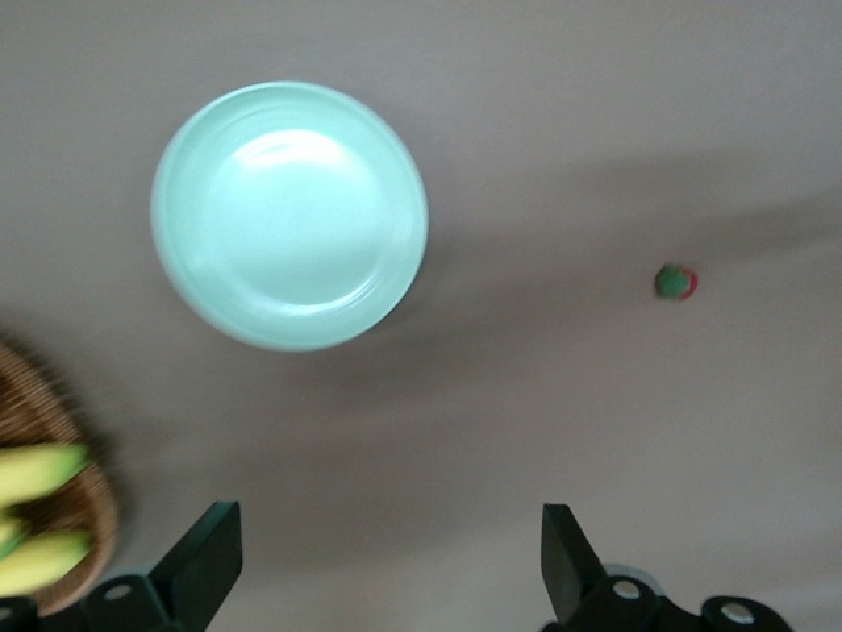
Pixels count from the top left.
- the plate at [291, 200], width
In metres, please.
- 0.202 m
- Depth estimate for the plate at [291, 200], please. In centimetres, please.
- 39.7 cm
